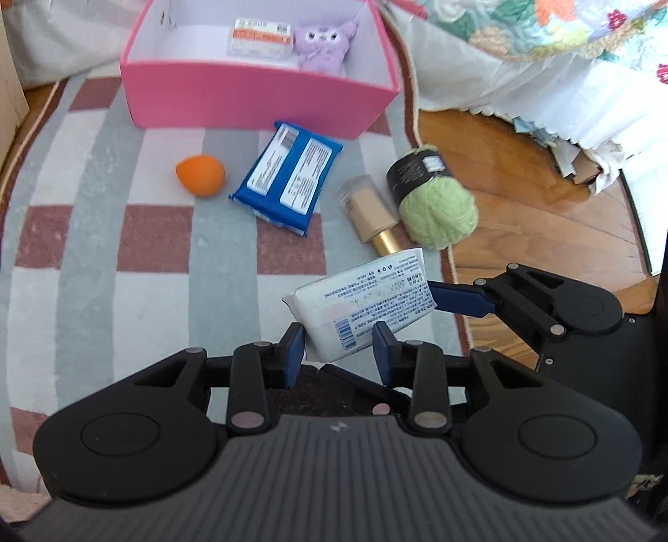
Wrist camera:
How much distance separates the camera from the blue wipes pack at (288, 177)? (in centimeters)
32.0 cm.

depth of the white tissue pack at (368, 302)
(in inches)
5.7 in.

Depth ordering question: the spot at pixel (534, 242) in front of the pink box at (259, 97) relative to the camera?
No.

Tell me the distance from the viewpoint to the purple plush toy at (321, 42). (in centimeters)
35.7 cm.

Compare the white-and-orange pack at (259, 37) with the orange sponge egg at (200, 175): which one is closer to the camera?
The orange sponge egg.

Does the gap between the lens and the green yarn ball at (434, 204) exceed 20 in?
No.

